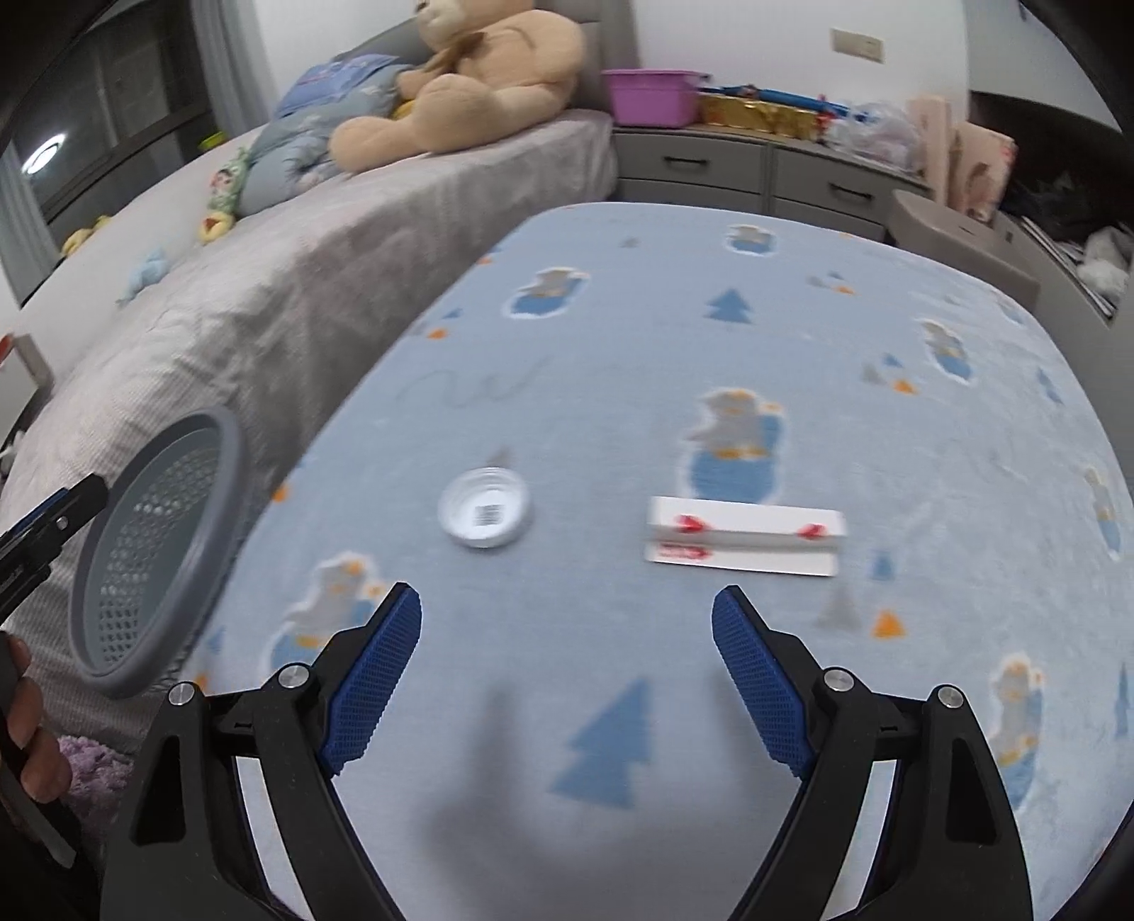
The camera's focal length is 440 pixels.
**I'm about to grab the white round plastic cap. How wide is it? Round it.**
5 cm.

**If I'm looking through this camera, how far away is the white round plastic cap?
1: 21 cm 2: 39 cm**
1

